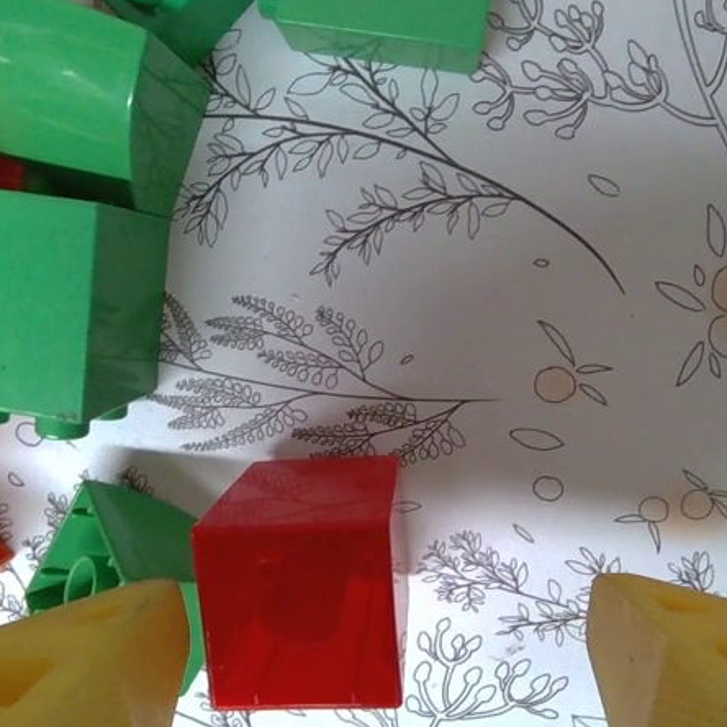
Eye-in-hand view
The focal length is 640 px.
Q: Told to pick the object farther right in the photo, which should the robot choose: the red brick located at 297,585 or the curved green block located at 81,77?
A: The red brick
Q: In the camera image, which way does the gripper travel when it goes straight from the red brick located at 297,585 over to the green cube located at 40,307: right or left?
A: Left
